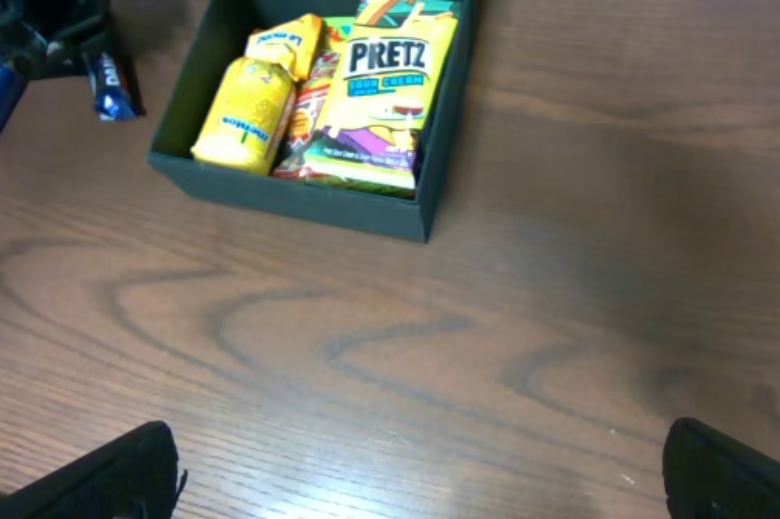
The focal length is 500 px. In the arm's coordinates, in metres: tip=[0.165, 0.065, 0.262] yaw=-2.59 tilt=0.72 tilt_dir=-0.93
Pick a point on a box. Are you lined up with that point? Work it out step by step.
Box: at (363, 210)
Going straight down, the gripper lands at: (444, 434)
Gap right in the image ≈ -0.054 m
Gap up in the image ≈ 0.151 m
Image right, in the arm's axes = (cos(yaw), sin(yaw)) = (cos(-2.59), sin(-2.59)) = (-0.852, -0.524)
Image up, in the arm's axes = (-sin(yaw), cos(yaw)) = (0.524, -0.852)
Move = gap right · image right + gap up · image up = -0.054 · (-0.852, -0.524) + 0.151 · (0.524, -0.852) = (0.125, -0.100) m
Target = tip + move = (0.165, 0.065) + (0.125, -0.100) = (0.290, -0.035) m
Length of the move = √(0.125² + (-0.100)²) = 0.160 m
Lined up (within 0.02 m)? 0.160 ≥ 0.02, so no
